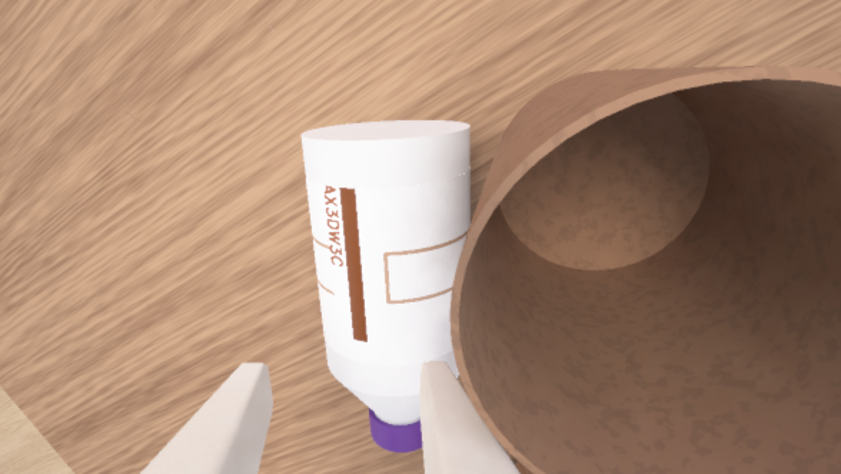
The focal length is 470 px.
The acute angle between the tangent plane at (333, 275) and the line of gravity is 61°.
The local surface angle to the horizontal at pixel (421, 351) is 31°.
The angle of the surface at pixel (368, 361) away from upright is 84°.
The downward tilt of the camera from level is 67°.
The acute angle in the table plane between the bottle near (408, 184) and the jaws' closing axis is 86°.
